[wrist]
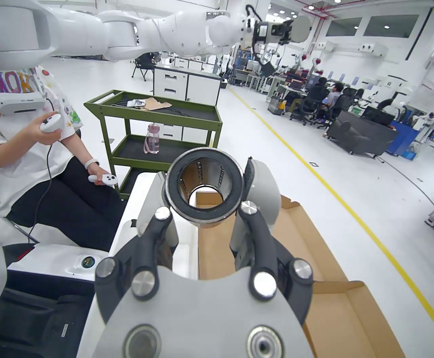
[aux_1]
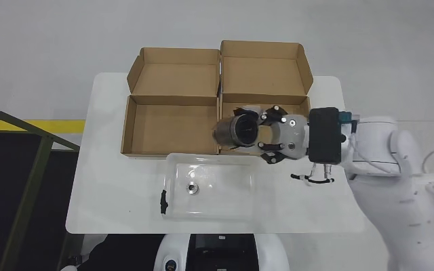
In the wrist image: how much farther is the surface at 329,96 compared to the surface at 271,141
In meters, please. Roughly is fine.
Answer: Along the optical axis, the surface at 329,96 is offset behind the surface at 271,141 by 0.8 meters.
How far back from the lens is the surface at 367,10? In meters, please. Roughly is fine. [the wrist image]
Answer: Along the camera's viewing axis, the surface at 367,10 is 4.1 meters out.
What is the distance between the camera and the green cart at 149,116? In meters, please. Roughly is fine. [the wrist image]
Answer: From where the picture was taken, the green cart at 149,116 is about 0.8 meters away.
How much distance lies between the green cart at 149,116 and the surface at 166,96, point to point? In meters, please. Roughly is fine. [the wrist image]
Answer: The straight-line distance between the green cart at 149,116 and the surface at 166,96 is 1.0 meters.
